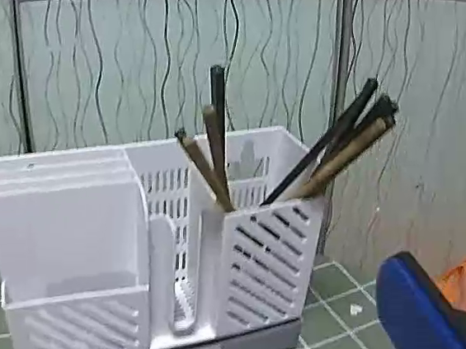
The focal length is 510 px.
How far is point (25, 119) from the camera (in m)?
0.701
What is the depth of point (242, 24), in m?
0.673
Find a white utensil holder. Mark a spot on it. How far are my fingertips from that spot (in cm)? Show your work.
Where the fingertips would meet: at (163, 254), depth ≈ 13.1 cm
White utensil holder: at (116, 247), depth ≈ 34.1 cm
Forward = object depth - fingertip depth = 34.1 - 13.1 = 21.0 cm
Right of the fingertips ≈ -3.2 cm
Down from the fingertips ≈ 5.1 cm
Total distance = sqrt(forward^2 + right^2 + down^2) = sqrt(21.0^2 + (-3.2)^2 + 5.1^2) = 21.8 cm
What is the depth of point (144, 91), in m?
0.699
